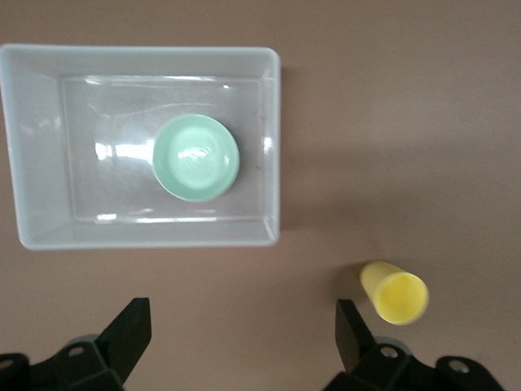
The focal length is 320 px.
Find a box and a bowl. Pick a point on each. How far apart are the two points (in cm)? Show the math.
Box: at (32, 146), depth ≈ 40.6 cm
Bowl: at (197, 158), depth ≈ 48.2 cm
Offset across the image ≈ 19.9 cm
Depth offset = 48.2 - 40.6 = 7.6 cm
Straight-line distance = sqrt(offset across the image^2 + depth offset^2) = sqrt(19.9^2 + 7.6^2) = 21.3 cm
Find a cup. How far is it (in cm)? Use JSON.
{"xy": [395, 293], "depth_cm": 50.5}
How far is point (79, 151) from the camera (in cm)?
47.0
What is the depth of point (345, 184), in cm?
50.5
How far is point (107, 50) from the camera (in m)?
0.368
